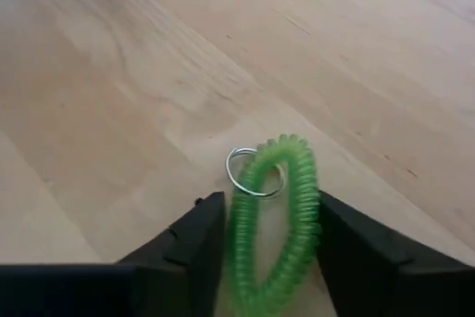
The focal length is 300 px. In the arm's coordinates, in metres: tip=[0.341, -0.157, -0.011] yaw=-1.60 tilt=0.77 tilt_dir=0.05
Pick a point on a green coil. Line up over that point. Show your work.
Green coil: at (259, 301)
Going straight down, the gripper lands at: (266, 202)
Offset right in the image ≈ -0.003 m
Offset up in the image ≈ -0.032 m
Image right, in the arm's axes = (cos(yaw), sin(yaw)) = (cos(-1.60), sin(-1.60)) = (-0.029, -1.000)
Image up, in the arm's axes = (-sin(yaw), cos(yaw)) = (1.000, -0.029)
Move = offset right × image right + offset up × image up = -0.003 × (-0.029, -1.000) + (-0.032) × (1.000, -0.029) = (-0.032, 0.004) m
Target = tip + move = (0.341, -0.157) + (-0.032, 0.004) = (0.309, -0.153) m
Distance to move = √((-0.032)² + 0.004²) = 0.032 m
Lined up already (within 0.02 m)? 0.032 ≥ 0.02, so no
